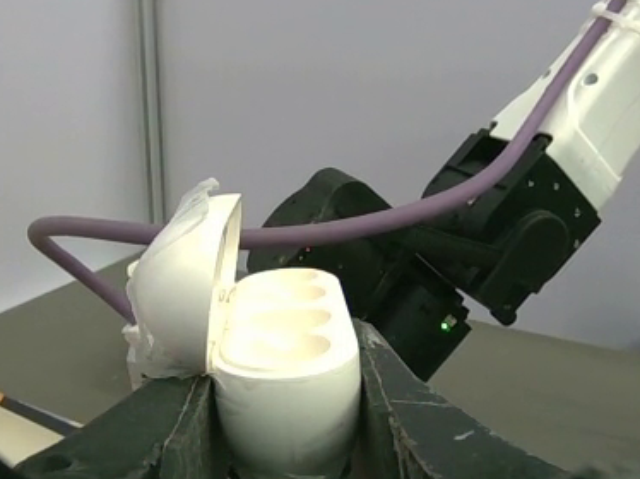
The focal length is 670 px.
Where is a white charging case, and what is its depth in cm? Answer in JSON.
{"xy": [271, 336], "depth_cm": 10.9}
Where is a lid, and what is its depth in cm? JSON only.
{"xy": [183, 276], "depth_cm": 10.5}
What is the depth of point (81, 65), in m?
0.90
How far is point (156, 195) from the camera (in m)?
1.07
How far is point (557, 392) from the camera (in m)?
0.65
